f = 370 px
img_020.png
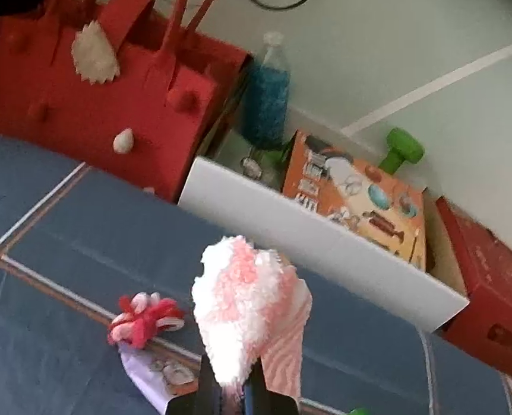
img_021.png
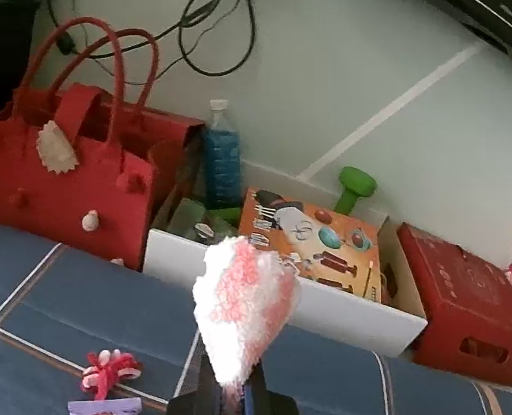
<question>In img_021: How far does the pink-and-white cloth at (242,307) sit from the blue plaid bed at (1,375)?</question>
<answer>11.2in</answer>
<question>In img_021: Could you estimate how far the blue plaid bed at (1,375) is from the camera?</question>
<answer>9.5in</answer>
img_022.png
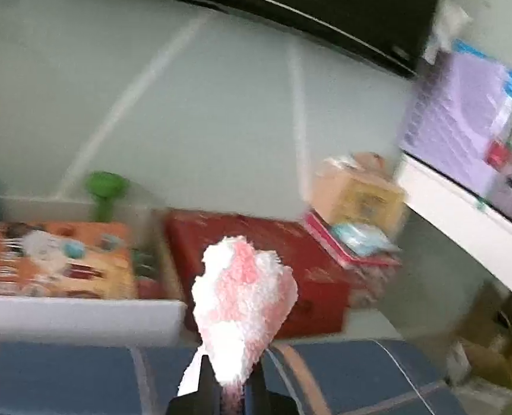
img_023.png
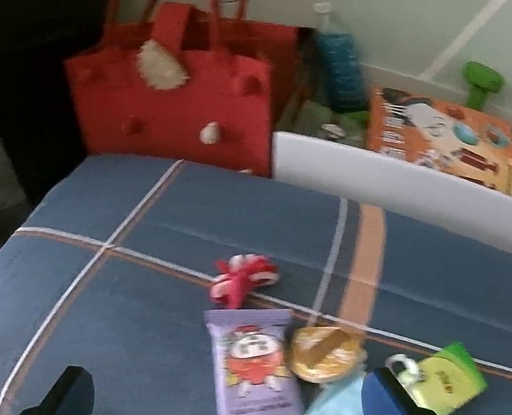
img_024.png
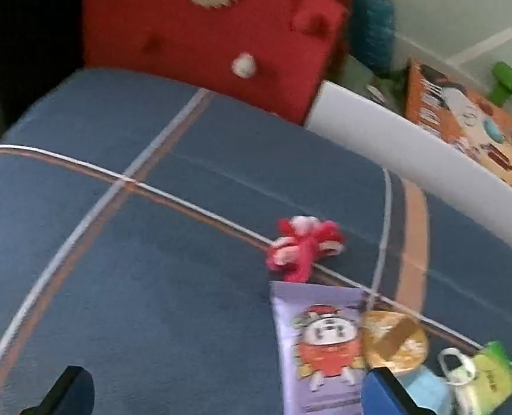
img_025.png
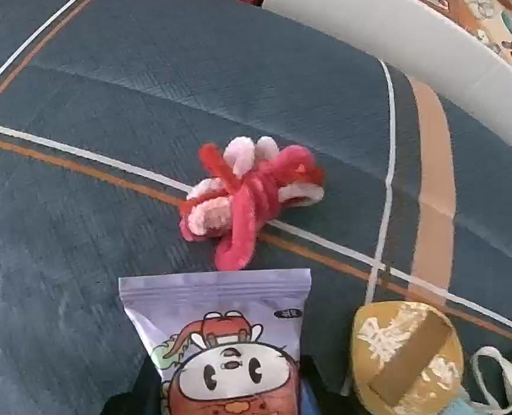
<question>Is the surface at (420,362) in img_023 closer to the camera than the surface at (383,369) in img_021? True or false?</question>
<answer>true</answer>
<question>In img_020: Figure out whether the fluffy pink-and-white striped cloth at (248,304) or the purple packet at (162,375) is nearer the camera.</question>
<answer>the fluffy pink-and-white striped cloth</answer>
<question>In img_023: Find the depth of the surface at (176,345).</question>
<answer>10.3in</answer>
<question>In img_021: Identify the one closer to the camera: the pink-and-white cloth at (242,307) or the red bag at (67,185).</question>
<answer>the pink-and-white cloth</answer>
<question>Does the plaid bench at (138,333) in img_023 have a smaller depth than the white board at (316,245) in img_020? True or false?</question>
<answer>true</answer>
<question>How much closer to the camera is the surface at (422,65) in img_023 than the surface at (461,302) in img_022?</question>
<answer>39.2in</answer>
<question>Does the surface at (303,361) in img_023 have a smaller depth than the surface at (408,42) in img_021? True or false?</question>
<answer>true</answer>
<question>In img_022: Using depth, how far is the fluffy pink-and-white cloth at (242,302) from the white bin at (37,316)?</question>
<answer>16.9in</answer>
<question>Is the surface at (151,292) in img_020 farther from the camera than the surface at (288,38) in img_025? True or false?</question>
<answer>true</answer>
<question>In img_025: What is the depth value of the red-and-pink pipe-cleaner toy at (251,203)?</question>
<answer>4.8in</answer>
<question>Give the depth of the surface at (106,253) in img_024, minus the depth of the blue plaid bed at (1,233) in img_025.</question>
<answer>4.1in</answer>
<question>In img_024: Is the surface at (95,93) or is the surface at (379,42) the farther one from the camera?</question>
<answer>the surface at (379,42)</answer>
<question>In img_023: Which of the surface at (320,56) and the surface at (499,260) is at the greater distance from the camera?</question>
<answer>the surface at (320,56)</answer>
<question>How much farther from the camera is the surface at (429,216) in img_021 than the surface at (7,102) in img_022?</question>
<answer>8.1in</answer>
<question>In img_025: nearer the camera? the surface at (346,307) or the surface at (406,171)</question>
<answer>the surface at (346,307)</answer>
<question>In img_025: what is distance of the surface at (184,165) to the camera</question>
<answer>5.8in</answer>
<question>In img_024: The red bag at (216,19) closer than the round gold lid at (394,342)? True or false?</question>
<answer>false</answer>
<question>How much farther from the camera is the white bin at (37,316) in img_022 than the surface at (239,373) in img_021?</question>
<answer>12.3in</answer>
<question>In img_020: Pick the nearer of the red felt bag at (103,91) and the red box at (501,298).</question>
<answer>the red felt bag</answer>
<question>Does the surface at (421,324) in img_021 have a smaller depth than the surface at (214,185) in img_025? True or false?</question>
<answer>false</answer>
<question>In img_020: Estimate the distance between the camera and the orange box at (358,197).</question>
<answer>20.1in</answer>
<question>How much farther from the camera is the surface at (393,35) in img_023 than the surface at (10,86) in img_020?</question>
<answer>8.4in</answer>
